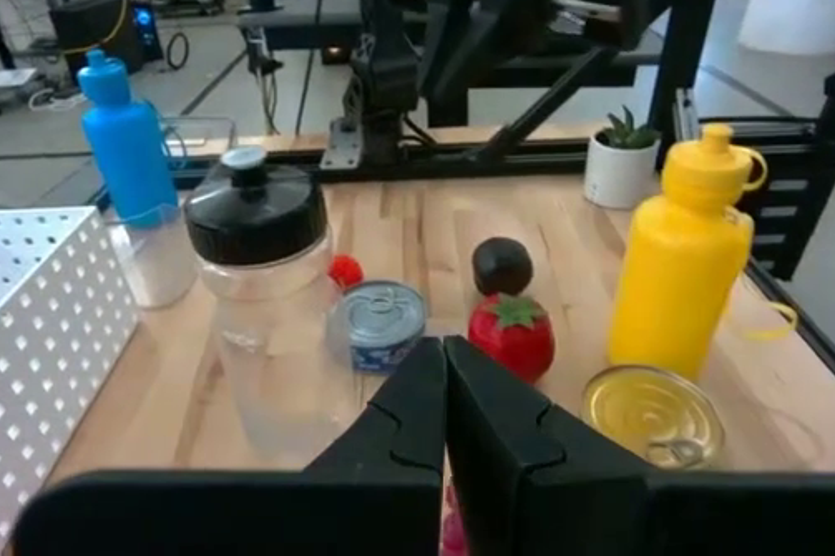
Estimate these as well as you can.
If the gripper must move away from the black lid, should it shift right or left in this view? Right
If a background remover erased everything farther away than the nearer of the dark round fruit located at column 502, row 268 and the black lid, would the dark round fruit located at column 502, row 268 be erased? Yes
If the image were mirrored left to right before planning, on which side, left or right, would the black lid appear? Right
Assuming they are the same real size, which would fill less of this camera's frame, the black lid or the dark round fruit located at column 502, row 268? The dark round fruit
